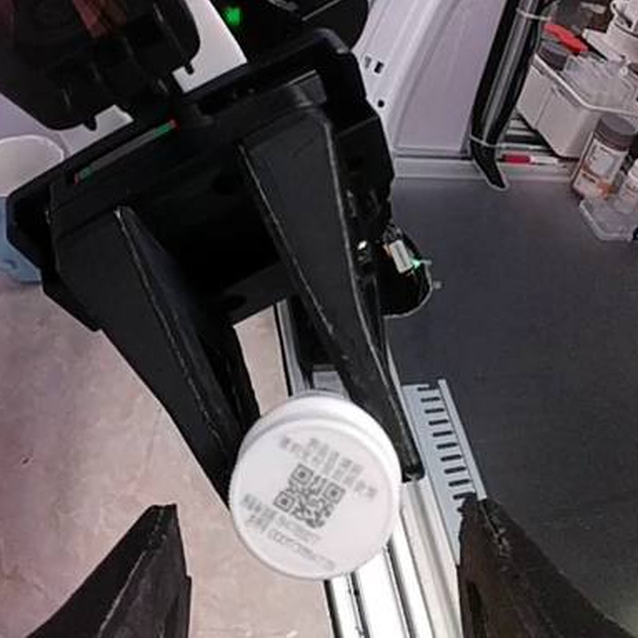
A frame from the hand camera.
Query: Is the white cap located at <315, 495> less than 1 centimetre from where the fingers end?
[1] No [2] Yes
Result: 1
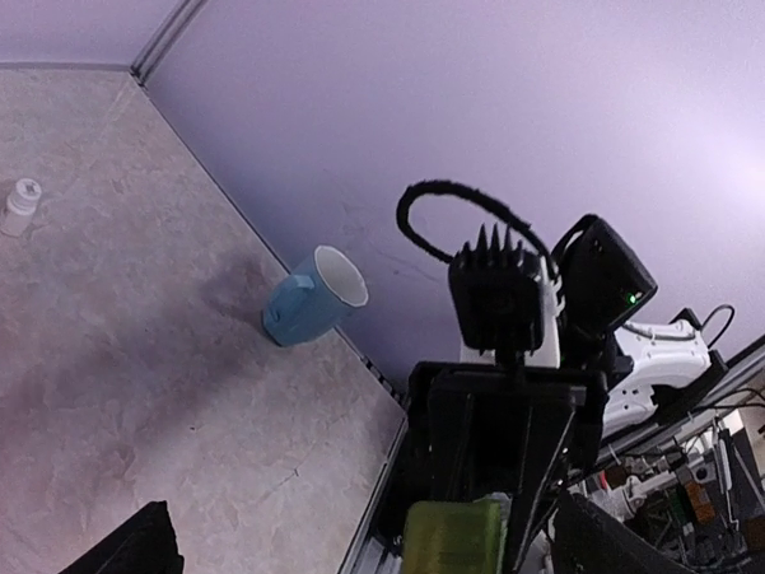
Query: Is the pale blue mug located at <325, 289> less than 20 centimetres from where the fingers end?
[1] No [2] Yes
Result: 1
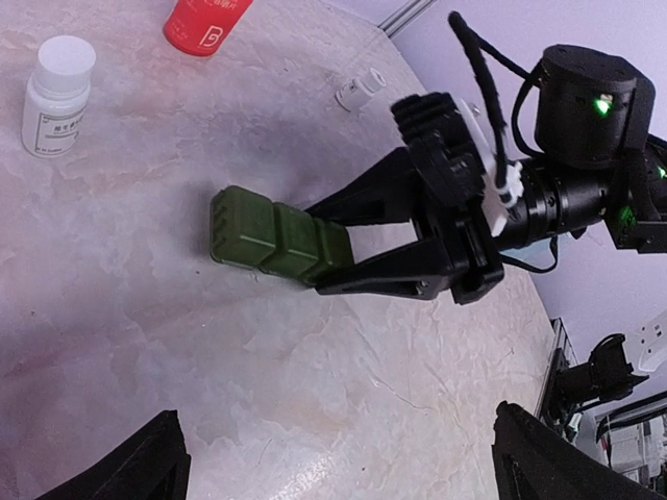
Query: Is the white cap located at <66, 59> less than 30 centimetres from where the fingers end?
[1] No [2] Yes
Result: 2
